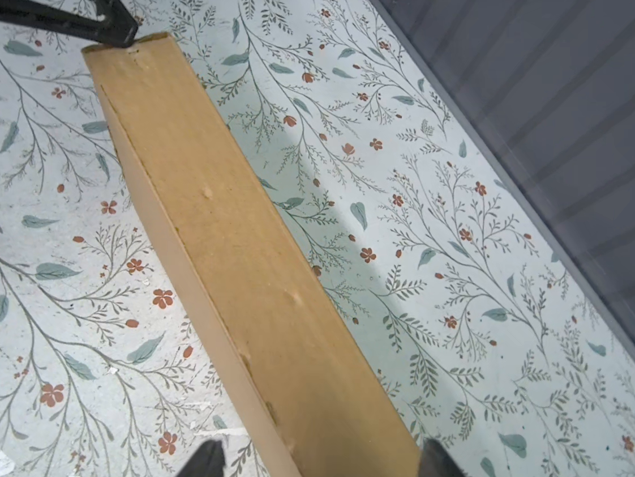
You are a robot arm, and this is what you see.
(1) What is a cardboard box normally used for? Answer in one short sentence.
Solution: It is used for packing, storing or shipping things.
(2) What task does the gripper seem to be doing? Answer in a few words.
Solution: Grasping or handling a cardboard box
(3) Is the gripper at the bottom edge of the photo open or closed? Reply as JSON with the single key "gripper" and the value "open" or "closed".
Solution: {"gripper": "open"}
(4) Tell me how far the end effector's fingertips are from the box at (234, 241). I need it in centimetres. Round it.
Solution: 11 cm
